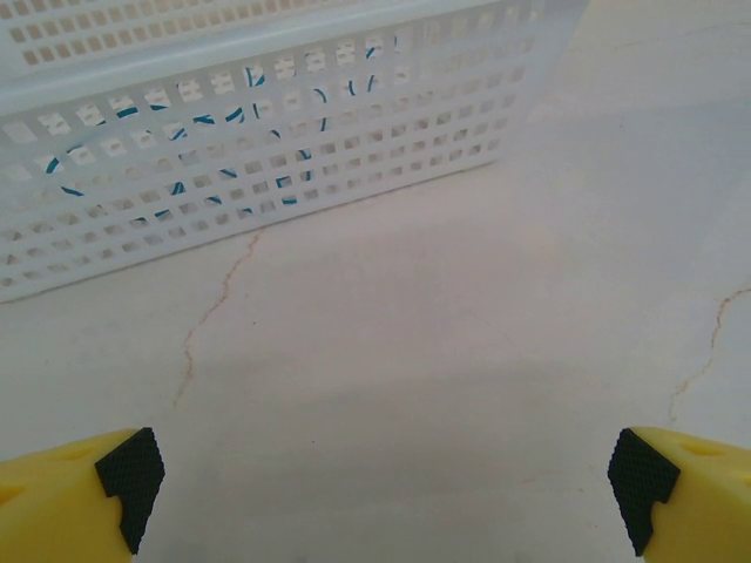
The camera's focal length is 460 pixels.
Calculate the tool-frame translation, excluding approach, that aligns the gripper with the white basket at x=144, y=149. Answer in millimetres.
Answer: 80 mm to the left, 45 mm up
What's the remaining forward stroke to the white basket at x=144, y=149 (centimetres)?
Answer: 8.9 cm
